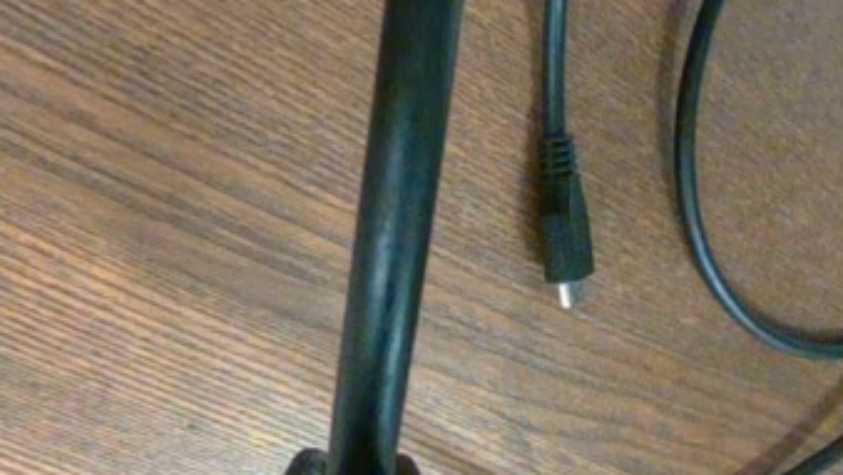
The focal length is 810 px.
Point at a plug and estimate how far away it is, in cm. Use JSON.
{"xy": [563, 207], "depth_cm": 21.5}
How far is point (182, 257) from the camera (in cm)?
18.8
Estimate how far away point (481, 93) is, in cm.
21.0
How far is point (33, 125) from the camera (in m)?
0.174
